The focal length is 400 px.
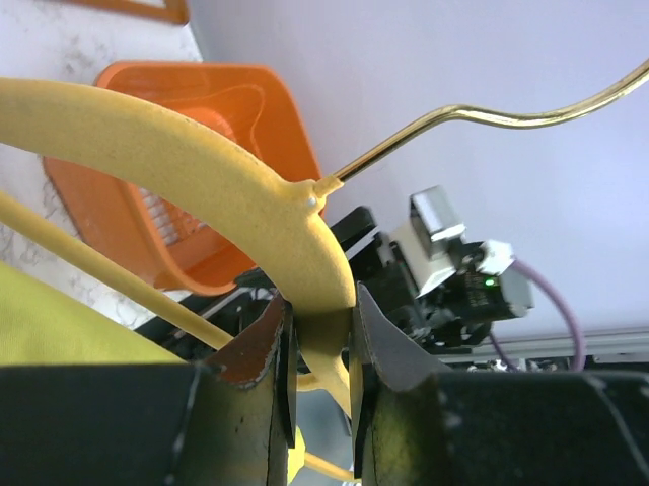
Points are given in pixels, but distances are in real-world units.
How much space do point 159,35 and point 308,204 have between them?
0.748 meters

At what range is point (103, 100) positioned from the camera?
0.280 ft

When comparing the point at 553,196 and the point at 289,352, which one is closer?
the point at 289,352

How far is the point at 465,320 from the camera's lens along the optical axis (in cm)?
34.3

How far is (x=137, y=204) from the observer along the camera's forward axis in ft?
1.295

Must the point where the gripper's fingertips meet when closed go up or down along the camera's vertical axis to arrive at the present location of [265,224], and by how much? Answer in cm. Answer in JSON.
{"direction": "up", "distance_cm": 2.4}

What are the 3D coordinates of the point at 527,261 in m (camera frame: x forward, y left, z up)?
(0.715, -0.357, -0.031)

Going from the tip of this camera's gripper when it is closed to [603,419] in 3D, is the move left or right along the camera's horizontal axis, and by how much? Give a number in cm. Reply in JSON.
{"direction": "right", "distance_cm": 2.3}

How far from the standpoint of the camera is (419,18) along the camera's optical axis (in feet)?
2.150

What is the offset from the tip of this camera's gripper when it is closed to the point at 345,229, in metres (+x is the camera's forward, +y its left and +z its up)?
(0.175, -0.014, 0.031)

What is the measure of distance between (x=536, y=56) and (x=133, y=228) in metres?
0.623

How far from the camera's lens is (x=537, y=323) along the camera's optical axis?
73.9cm

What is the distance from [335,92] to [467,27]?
252mm

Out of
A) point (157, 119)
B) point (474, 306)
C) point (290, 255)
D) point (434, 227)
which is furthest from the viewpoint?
point (474, 306)

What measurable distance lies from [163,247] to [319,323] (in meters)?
0.332

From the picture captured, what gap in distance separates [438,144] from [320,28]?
0.995ft

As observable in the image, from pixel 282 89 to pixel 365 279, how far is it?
469 mm

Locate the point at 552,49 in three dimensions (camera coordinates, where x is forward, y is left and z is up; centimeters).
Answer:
(59.5, -33.6, 29.7)

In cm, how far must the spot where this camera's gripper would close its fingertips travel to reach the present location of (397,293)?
16.0

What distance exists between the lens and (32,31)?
50.5 cm

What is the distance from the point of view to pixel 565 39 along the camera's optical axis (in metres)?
0.585

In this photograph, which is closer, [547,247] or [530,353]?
[547,247]

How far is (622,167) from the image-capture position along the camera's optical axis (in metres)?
0.609

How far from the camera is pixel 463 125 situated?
68.5cm

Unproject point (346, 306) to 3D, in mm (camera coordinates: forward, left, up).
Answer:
(121, -5, -19)

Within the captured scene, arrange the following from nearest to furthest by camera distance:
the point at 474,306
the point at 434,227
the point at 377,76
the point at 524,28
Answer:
the point at 434,227, the point at 474,306, the point at 524,28, the point at 377,76

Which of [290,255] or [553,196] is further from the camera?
[553,196]
